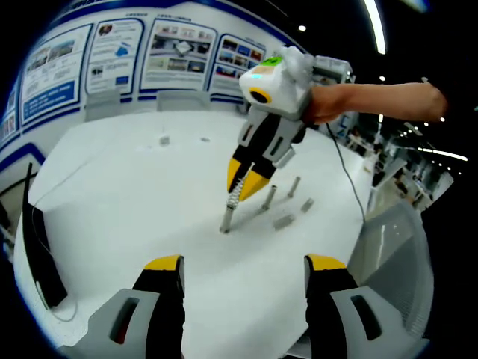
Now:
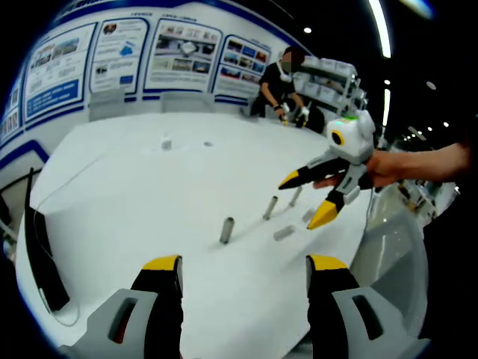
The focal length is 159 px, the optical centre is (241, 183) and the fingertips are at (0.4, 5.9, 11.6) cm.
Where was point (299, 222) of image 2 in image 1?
[298, 212]
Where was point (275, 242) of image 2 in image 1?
[274, 232]
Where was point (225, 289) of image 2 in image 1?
[227, 281]
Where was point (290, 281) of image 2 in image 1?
[291, 273]
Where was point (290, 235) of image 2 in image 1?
[289, 225]
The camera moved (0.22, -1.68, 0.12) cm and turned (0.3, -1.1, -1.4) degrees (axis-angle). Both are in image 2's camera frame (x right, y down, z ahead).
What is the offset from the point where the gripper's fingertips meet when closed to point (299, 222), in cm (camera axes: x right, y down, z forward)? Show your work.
Same point in image 1: (298, 212)
Lens distortion: small
Corrected for the turn = (298, 212) rotated by (-0.3, 1.1, 1.4) degrees = (301, 215)
Parallax in y = 215 - 222 = -7 px, too small to triangulate
Depth ≈ 34.8 cm
Right of the camera ≈ 13.5 cm
Down from the camera ≈ 9.2 cm
Offset = (right, down, depth) - fingertips = (13.5, 9.2, 34.8) - (0.4, 5.9, 11.6) = (13.1, 3.3, 23.2) cm
Between the fingers? no
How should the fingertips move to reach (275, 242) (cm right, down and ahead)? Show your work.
Same point in image 1: (274, 232)
Lens distortion: small
Corrected for the turn = (274, 232) rotated by (-0.3, 1.1, 1.4) degrees = (276, 234)
Parallax in y = 234 - 242 = -8 px, too small to triangulate
Depth ≈ 28.5 cm
Right of the camera ≈ 6.5 cm
Down from the camera ≈ 11.4 cm
Offset = (right, down, depth) - fingertips = (6.5, 11.4, 28.5) - (0.4, 5.9, 11.6) = (6.1, 5.5, 16.9) cm
Between the fingers? no
